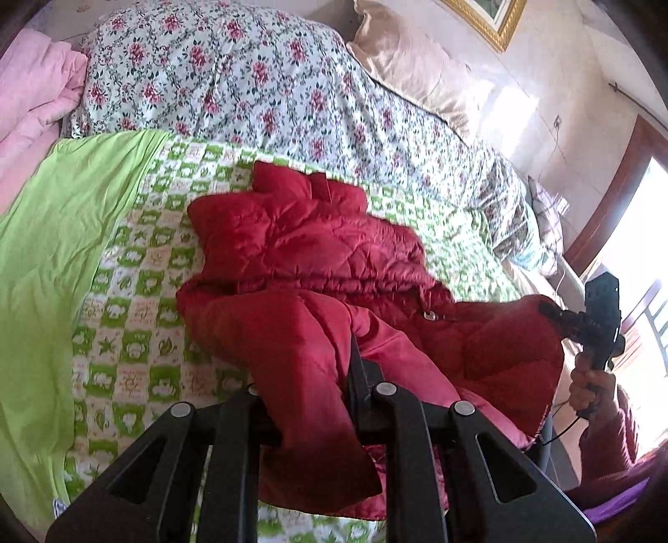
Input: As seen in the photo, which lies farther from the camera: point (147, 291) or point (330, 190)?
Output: Point (330, 190).
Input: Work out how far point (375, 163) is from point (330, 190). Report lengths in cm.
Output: 21.4 cm.
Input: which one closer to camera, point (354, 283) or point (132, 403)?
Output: Point (132, 403).
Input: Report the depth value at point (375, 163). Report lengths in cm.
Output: 65.5 cm.
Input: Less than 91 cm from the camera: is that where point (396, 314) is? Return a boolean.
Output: True
